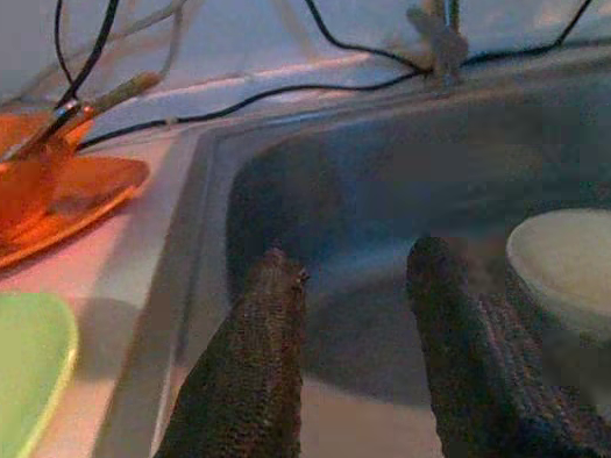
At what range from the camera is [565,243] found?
1.482ft

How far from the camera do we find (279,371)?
0.066 m

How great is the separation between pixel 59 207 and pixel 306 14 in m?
0.310

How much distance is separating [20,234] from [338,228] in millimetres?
272

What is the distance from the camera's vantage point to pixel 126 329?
22.0 cm

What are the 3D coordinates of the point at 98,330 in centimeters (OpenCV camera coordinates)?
(-9.7, 4.8, 22.3)

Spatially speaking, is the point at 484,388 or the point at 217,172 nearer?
the point at 484,388

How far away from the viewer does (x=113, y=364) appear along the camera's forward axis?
198 mm

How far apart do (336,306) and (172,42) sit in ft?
1.048

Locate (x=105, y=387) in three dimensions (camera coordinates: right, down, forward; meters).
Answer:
(-0.078, 0.062, 0.186)

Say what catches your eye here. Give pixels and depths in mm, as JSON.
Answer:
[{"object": "white ceramic bowl", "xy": [599, 266], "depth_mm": 441}]

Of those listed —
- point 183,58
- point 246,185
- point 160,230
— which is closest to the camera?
point 160,230

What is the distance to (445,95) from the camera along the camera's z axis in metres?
0.470

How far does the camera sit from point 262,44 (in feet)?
1.660

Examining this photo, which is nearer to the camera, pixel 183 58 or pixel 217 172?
pixel 217 172

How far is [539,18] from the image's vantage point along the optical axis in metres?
0.523

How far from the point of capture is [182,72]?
0.509 meters

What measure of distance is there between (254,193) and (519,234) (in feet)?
0.845
